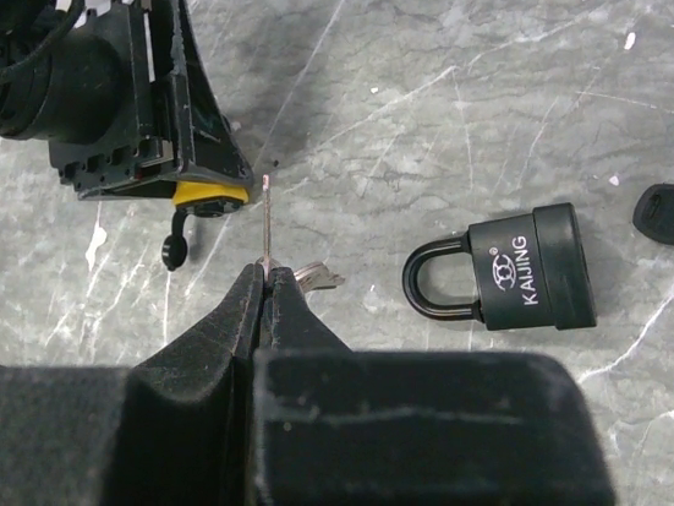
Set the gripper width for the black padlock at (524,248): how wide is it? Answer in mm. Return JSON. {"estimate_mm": 51}
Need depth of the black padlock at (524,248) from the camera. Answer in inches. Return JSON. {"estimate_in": 9.7}
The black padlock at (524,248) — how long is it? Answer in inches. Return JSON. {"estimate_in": 3.4}
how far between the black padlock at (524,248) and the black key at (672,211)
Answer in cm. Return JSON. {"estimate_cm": 6.6}
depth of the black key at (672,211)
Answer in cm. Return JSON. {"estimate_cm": 23.7}
